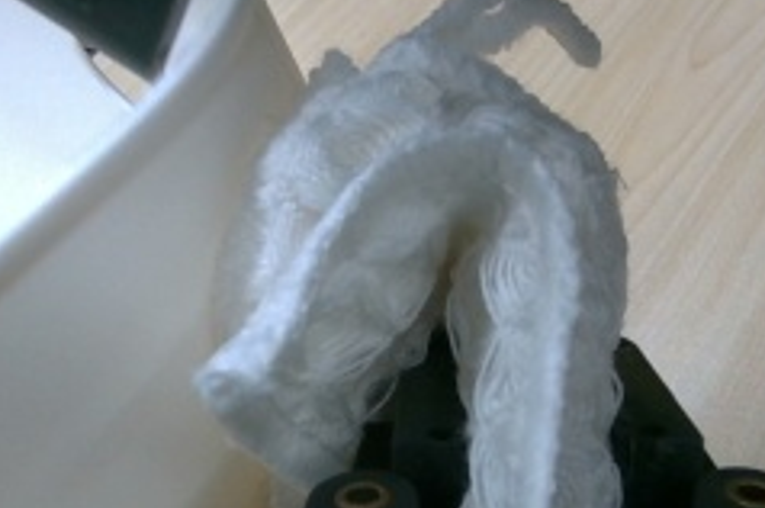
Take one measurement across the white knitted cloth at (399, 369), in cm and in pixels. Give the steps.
True size ≈ 4.9 cm
Edge pixels: (205, 394), (619, 341)
Size in the image = √((619 - 205)² + (394 - 341)²) = 417 px
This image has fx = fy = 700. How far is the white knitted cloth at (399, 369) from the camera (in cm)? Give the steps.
Depth = focal length × true size / size in the image = 700 × 4.9 / 417 = 8.2 cm
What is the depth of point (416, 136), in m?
0.079
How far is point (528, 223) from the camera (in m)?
0.077
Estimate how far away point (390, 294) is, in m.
0.086
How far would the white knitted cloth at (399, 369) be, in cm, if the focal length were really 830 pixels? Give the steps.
Depth = focal length × true size / size in the image = 830 × 4.9 / 417 = 9.8 cm
